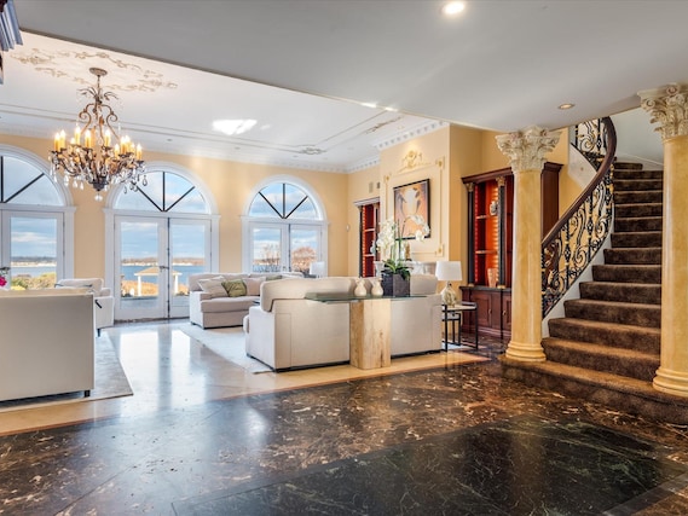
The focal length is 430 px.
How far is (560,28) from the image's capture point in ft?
8.64

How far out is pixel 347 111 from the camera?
723 centimetres

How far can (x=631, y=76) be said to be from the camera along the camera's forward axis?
3382 mm

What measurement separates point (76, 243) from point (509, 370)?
8.11 m

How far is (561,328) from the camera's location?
16.1 feet

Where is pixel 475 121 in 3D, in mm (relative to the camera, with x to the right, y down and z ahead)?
(1328, -1382, 4422)

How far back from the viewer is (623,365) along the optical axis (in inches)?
160

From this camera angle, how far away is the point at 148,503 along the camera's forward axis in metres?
2.19

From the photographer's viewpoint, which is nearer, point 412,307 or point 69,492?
point 69,492

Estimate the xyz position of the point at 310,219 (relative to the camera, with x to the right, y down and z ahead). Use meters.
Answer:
(-0.88, -1.00, 11.11)

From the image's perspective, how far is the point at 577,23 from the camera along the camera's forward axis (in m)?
2.58

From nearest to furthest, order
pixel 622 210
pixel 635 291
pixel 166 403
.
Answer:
pixel 166 403, pixel 635 291, pixel 622 210

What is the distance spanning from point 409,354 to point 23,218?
7567 millimetres

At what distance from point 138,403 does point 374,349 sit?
253 cm

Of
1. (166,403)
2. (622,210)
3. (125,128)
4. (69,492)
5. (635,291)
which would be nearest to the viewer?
(69,492)

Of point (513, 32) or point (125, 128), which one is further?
point (125, 128)

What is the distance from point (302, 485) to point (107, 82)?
5.85 meters

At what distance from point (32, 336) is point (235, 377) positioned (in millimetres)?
1892

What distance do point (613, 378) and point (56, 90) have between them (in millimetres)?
7775

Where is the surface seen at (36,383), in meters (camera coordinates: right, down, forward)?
(-2.69, 1.10, 3.68)

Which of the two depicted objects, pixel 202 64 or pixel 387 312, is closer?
pixel 202 64

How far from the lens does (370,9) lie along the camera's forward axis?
2.38m

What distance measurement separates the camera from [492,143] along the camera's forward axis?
7.66 meters
